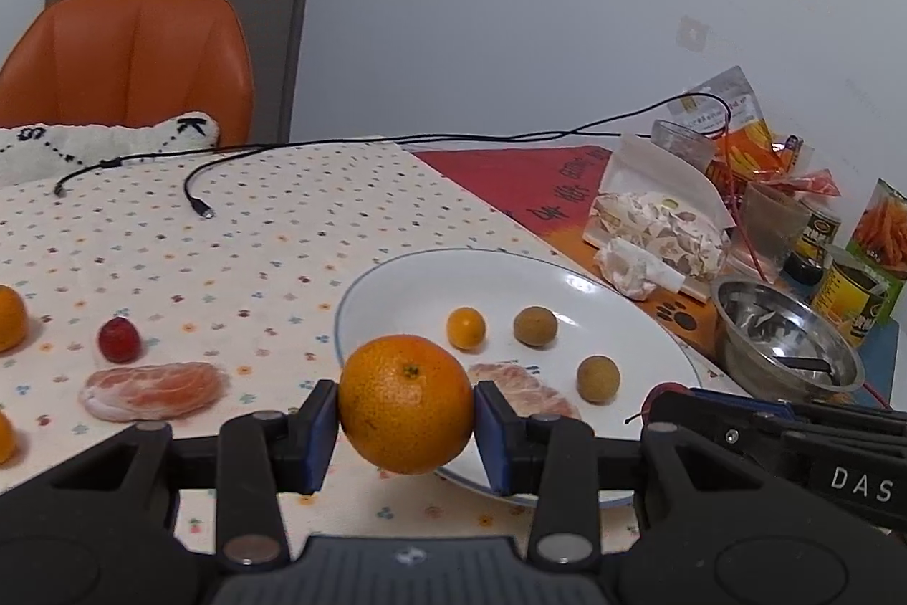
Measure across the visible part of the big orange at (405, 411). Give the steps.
Physical size ~ 3.8 cm
Edges: (405, 335), (405, 473)
Size in pixels = 473 - 335 = 138 px
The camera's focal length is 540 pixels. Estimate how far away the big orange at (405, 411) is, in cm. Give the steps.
Depth = focal length * physical size / size in pixels = 540 * 3.8 / 138 = 14.9 cm
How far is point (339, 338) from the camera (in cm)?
25.2
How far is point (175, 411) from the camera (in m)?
0.23
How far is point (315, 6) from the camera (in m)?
1.64
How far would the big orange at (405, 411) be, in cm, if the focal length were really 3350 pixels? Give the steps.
Depth = focal length * physical size / size in pixels = 3350 * 3.8 / 138 = 92.2 cm
